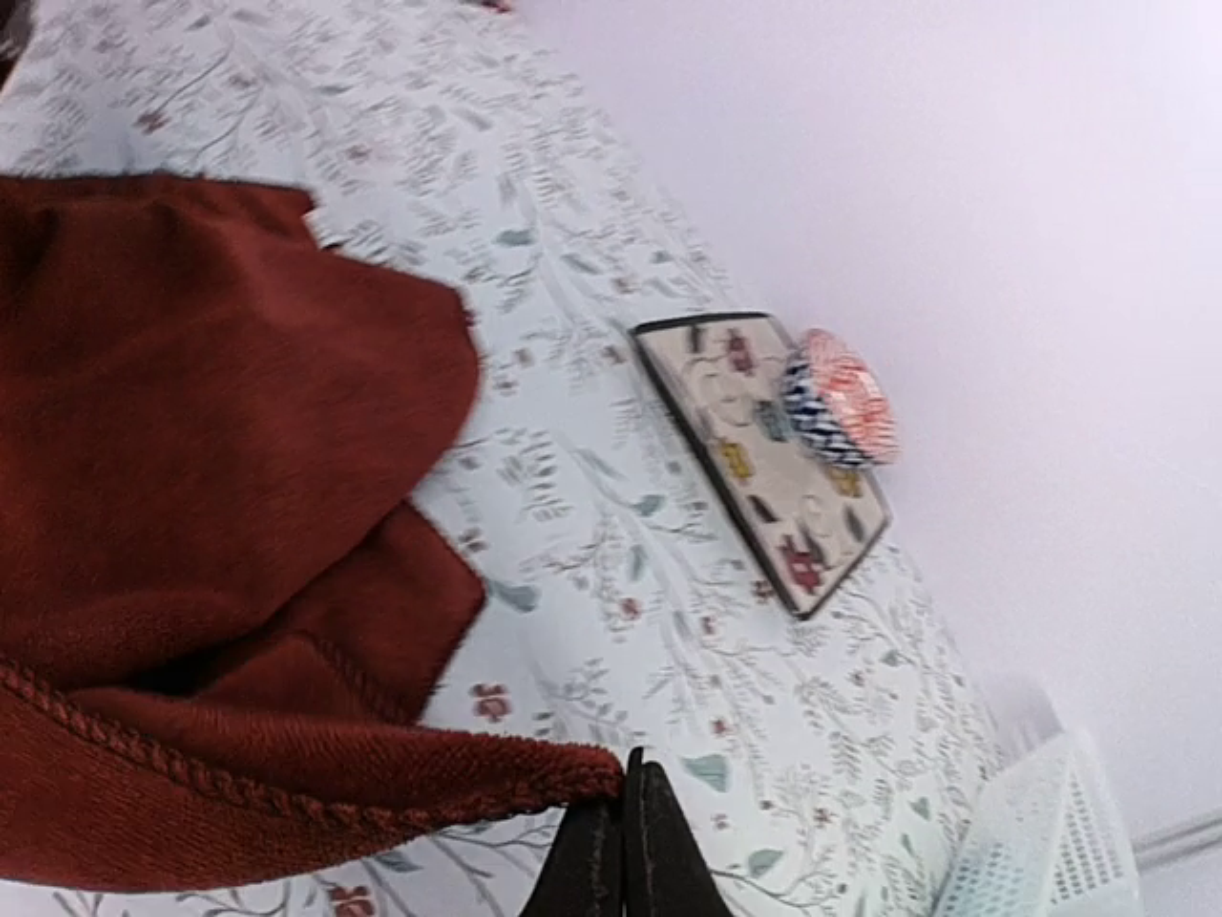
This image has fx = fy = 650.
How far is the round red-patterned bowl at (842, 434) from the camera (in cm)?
45.7
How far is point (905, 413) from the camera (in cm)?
52.2
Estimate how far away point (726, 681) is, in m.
0.325
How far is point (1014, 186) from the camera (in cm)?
41.6
